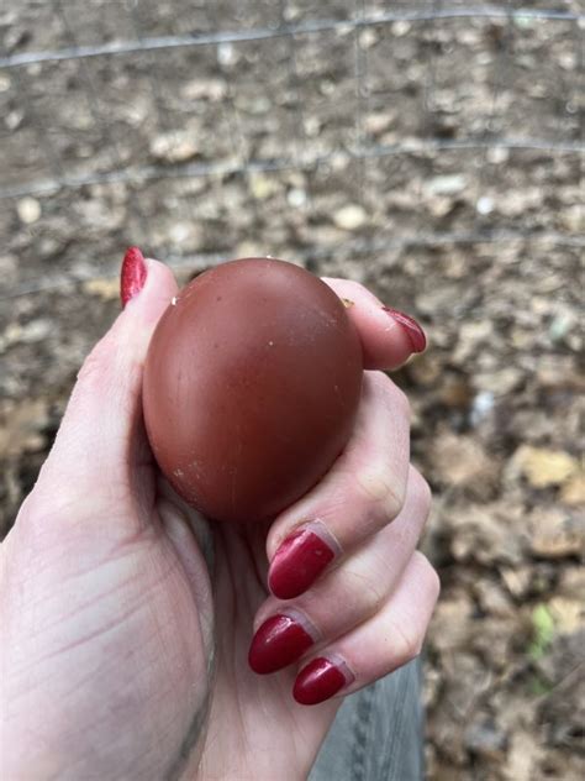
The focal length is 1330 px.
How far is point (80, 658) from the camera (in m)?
0.29
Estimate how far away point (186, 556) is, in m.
0.32
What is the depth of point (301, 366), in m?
0.28
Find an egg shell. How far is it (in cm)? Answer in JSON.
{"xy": [252, 387], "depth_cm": 27.7}
